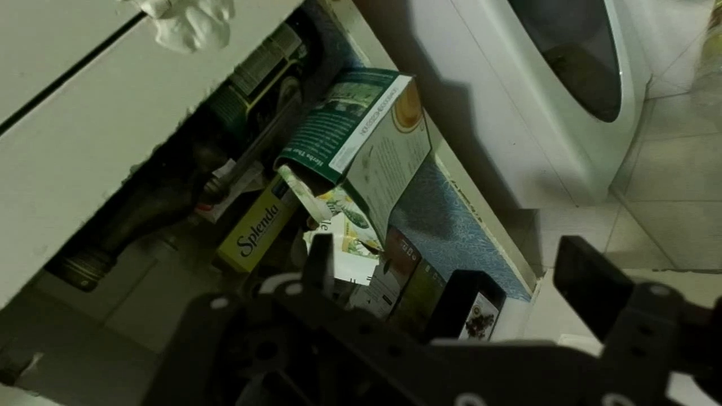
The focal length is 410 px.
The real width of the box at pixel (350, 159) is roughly 0.096m.
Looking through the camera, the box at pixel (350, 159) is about 0.267m away.
